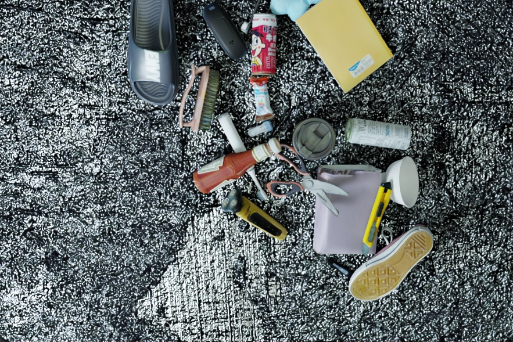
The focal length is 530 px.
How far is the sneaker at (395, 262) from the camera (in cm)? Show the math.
Opposite edges: (353, 296), (432, 235)
Actual size across the line of sight: about 23.7 cm
Size in the image = sqrt((432 - 353)^2 + (296 - 235)^2) = 100 px
Depth = focal length * actual size / size in the image = 530 * 23.7 / 100 = 125.6 cm
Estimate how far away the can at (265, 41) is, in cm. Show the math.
Opposite edges: (264, 13), (263, 75)
Actual size across the line of sight: about 13.8 cm
Size in the image = sqrt((264 - 263)^2 + (75 - 13)^2) = 62 px
Depth = focal length * actual size / size in the image = 530 * 13.8 / 62 = 118.0 cm
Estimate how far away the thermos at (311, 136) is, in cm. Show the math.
Opposite edges: (292, 139), (335, 139)
Actual size across the line of sight: about 9.6 cm
Size in the image = 335 - 292 = 43 px
Depth = focal length * actual size / size in the image = 530 * 9.6 / 43 = 118.3 cm
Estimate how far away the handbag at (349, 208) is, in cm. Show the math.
Opposite edges: (347, 164), (347, 254)
Actual size across the line of sight: about 20.6 cm
Size in the image = 254 - 164 = 90 px
Depth = focal length * actual size / size in the image = 530 * 20.6 / 90 = 121.3 cm
